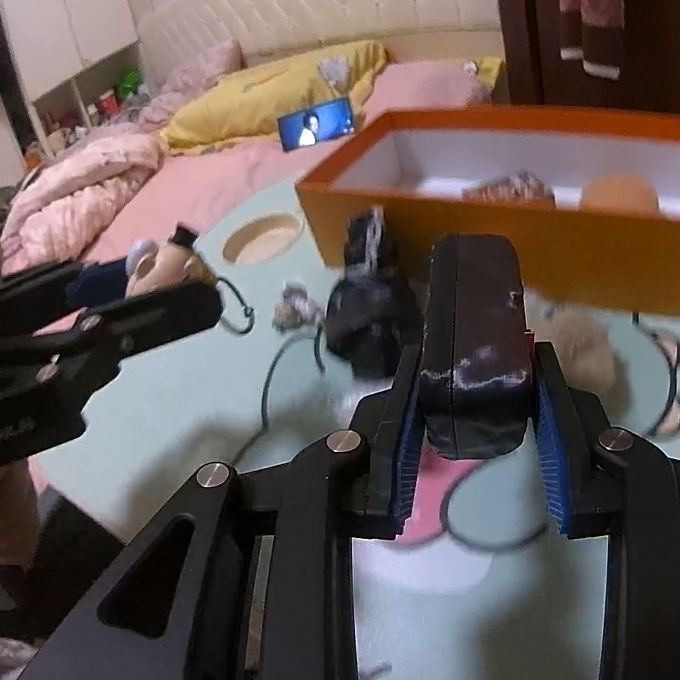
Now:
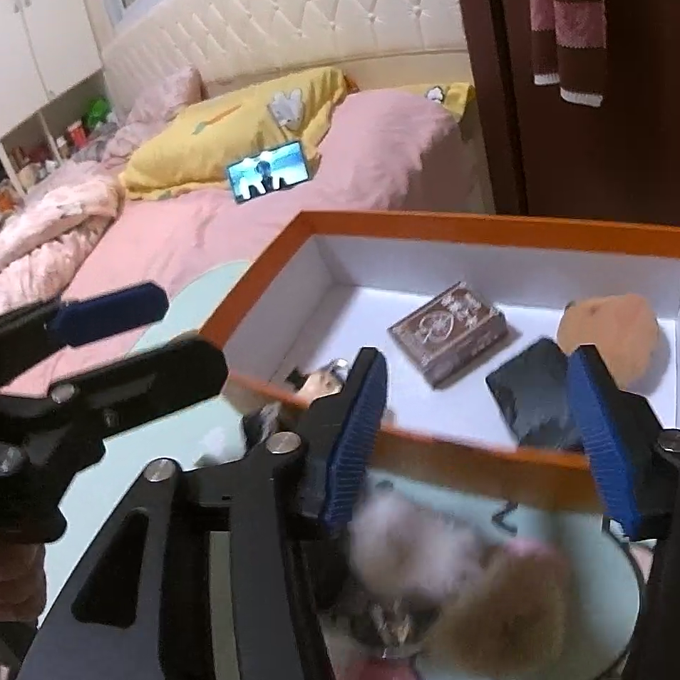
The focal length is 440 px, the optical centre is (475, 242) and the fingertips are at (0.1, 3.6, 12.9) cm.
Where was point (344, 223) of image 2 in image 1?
[420, 118]
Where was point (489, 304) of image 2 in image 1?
[544, 184]
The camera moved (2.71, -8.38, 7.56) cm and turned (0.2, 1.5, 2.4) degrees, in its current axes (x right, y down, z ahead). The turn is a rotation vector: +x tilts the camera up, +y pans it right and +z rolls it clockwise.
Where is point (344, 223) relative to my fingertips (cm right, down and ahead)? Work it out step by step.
Same point in image 1: (420, 118)
Lens distortion: small
Corrected for the turn = (420, 118) rotated by (-0.2, -1.5, -2.4) degrees = (403, 122)
Parallax in y = 122 - 223 = -101 px
Pixels from centre = 122 - 242 = -120 px
Depth = (focal length * move down - pixels from centre * move ahead) / parallax = (440 * (-8.38) - (-120) * 7.56) / (-101) = (-3687.2 - (-907.2)) / (-101) = -2780 / (-101) = 27.5 cm
Right of the camera ~ -8.4 cm
Down from the camera ~ -1.2 cm
From the fingertips = (right, down, depth) - fingertips = (-8.4, -1.2, 27.5) - (0.1, 3.6, 12.9) = (-8.5, -4.8, 14.6) cm
Is that point where the fingertips would close? no
